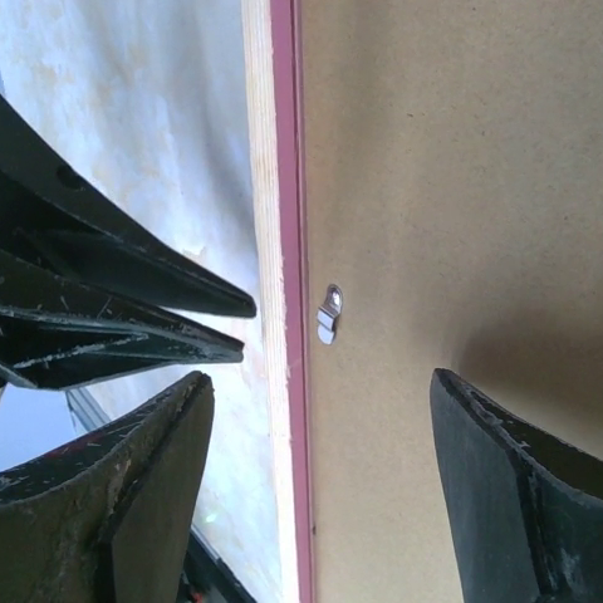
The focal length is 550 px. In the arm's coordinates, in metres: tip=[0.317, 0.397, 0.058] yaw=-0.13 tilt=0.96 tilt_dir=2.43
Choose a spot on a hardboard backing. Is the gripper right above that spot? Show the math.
Hardboard backing: at (588, 157)
Where the gripper would land: (394, 348)
Error right in the image: about 0.050 m
Error up in the image: about 0.062 m
Image right, in the arm's axes = (cos(yaw), sin(yaw)) = (cos(-0.13), sin(-0.13)) = (0.992, -0.130)
Image up, in the arm's axes = (-sin(yaw), cos(yaw)) = (0.130, 0.992)
Move = error right * image right + error up * image up = 0.050 * (0.992, -0.130) + 0.062 * (0.130, 0.992) = (0.058, 0.055) m
Target = tip + move = (0.317, 0.397) + (0.058, 0.055) = (0.375, 0.452) m
Length of the move = sqrt(0.058^2 + 0.055^2) = 0.080 m
Lined up (within 0.02 m)? 0.080 >= 0.02, so no
